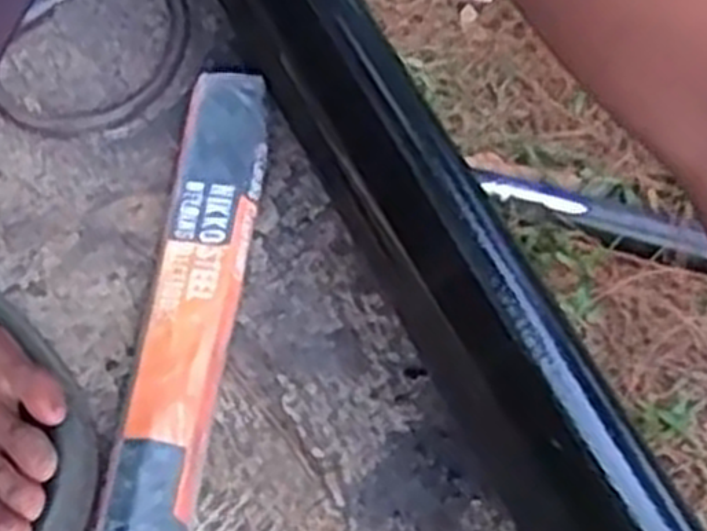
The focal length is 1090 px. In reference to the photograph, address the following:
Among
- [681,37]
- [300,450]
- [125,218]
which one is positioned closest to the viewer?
[681,37]

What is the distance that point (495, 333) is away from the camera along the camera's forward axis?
0.415 m

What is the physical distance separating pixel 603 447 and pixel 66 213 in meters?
0.283

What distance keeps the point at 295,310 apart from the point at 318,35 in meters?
0.124

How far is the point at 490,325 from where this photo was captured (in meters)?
0.416

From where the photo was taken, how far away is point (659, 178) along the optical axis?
1137mm

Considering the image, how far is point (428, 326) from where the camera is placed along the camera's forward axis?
0.451 meters

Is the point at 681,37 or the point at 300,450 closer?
the point at 681,37

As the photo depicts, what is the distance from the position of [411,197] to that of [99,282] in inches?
6.39

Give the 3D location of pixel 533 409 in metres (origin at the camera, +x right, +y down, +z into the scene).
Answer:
(0.063, 0.052, 0.404)

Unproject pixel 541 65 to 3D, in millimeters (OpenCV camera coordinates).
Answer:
(193, -209, 1221)

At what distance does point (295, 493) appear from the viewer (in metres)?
0.465

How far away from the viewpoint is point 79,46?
0.597m

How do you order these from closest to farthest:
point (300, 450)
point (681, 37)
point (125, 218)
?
point (681, 37), point (300, 450), point (125, 218)

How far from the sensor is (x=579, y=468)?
394mm

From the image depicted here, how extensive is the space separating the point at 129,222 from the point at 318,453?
0.152 metres

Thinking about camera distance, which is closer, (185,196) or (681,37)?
(681,37)

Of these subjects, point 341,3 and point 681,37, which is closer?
point 681,37

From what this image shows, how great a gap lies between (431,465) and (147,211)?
0.187 m

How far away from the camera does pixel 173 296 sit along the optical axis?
47.9 centimetres

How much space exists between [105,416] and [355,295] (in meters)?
0.130

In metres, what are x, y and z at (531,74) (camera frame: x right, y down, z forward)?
(0.183, -0.199, 1.220)

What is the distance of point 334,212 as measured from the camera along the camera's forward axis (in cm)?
54.0
